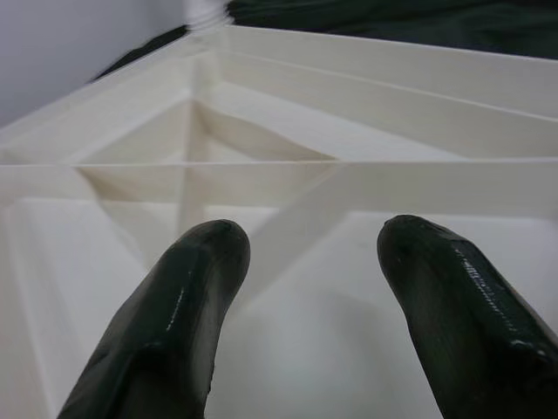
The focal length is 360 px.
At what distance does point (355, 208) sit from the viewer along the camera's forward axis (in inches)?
6.64

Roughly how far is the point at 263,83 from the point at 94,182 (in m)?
0.14

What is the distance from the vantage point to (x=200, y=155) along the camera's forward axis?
0.25 meters

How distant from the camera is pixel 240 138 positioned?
0.25m

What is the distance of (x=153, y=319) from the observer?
2.30 inches

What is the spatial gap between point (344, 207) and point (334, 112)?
0.290 ft

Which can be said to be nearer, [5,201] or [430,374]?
[430,374]

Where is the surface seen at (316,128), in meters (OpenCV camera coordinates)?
(0.022, -0.051, 0.227)

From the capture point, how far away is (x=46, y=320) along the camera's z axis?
0.16 m

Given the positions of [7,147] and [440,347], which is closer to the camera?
[440,347]

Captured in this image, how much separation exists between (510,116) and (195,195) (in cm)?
15.7

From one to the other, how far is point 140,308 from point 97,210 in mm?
175

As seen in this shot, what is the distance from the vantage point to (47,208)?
0.23 meters

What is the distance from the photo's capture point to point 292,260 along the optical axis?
15.5 centimetres

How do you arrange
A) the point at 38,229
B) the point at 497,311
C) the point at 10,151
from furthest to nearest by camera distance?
the point at 10,151 > the point at 38,229 > the point at 497,311

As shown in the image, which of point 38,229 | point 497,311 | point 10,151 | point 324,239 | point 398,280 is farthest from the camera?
point 10,151

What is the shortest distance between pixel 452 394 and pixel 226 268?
0.05 m

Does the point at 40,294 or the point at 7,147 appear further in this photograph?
the point at 7,147

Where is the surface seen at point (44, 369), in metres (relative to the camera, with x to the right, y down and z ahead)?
(-0.095, 0.064, 0.141)

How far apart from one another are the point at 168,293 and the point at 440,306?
0.05 m

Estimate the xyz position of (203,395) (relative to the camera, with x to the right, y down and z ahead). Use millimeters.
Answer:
(-15, 35, 66)

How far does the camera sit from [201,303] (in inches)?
2.53

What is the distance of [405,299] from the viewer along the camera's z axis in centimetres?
8.4
